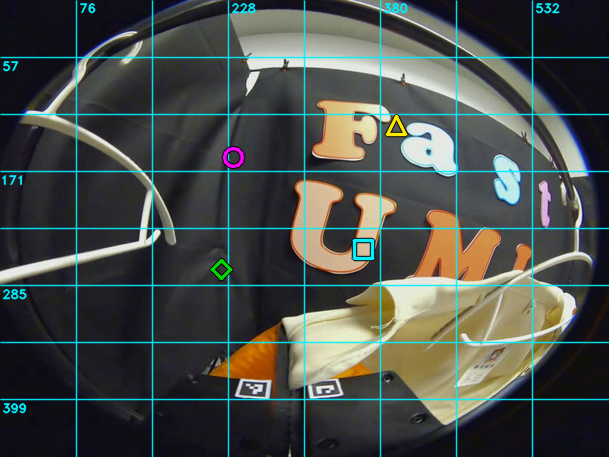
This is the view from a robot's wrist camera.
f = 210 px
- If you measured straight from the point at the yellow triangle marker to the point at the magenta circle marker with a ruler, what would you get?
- My estimate is 64.9 cm.
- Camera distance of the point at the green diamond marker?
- Roughly 64.4 cm from the viewpoint.
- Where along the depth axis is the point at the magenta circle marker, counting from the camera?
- The camera is 67.2 cm from the point at the magenta circle marker.
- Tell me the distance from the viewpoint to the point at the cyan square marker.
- About 61.9 cm from the camera.
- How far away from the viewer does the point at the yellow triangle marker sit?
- The depth is 64.9 cm.
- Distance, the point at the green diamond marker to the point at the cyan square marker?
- ~48.2 cm
